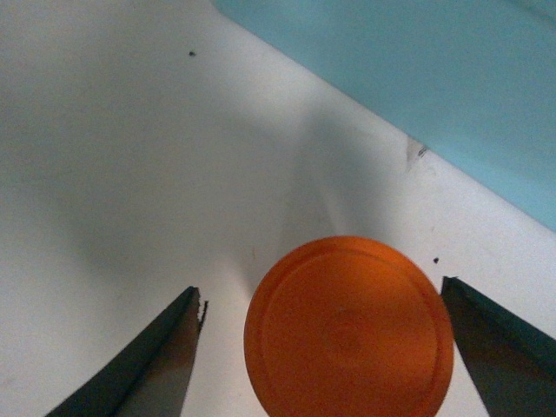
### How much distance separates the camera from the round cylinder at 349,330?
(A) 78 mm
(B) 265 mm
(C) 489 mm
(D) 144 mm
(A) 78 mm

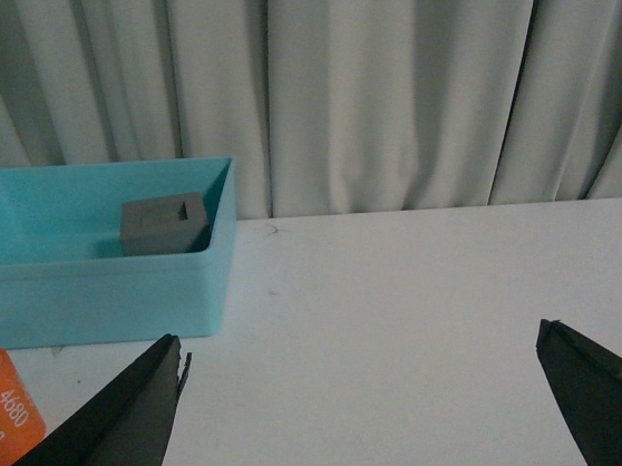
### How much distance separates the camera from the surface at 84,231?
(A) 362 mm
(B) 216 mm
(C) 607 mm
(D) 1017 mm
(C) 607 mm

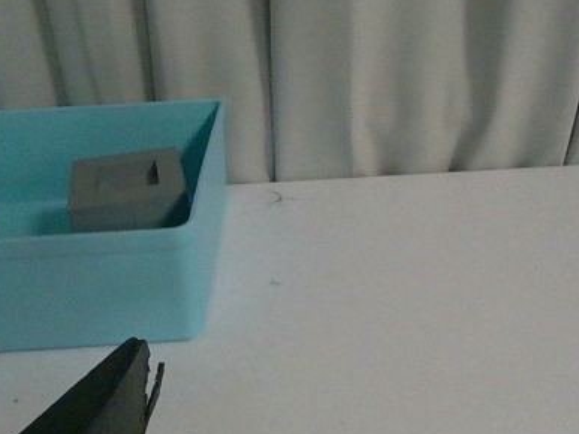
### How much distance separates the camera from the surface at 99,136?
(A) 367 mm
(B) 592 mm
(B) 592 mm

